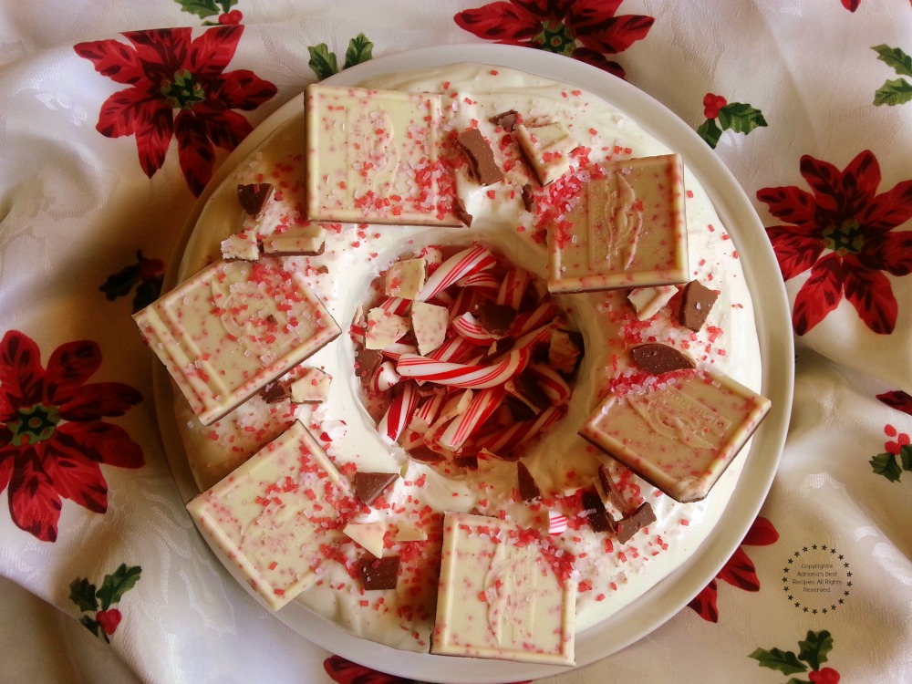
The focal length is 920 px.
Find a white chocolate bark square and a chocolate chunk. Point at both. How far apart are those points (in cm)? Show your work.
White chocolate bark square: pixel (234, 331), depth ~ 36.9 cm
Chocolate chunk: pixel (660, 358), depth ~ 37.2 cm
Offset in the image plane ~ 17.2 cm
Depth offset = 37.2 - 36.9 = 0.3 cm
Total distance = sqrt(offset in the image plane**2 + depth offset**2) = sqrt(17.2**2 + 0.3**2) = 17.2 cm
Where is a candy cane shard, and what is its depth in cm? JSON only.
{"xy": [464, 370], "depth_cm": 44.2}
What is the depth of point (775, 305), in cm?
42.6
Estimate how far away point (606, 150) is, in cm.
38.8
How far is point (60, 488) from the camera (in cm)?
41.2
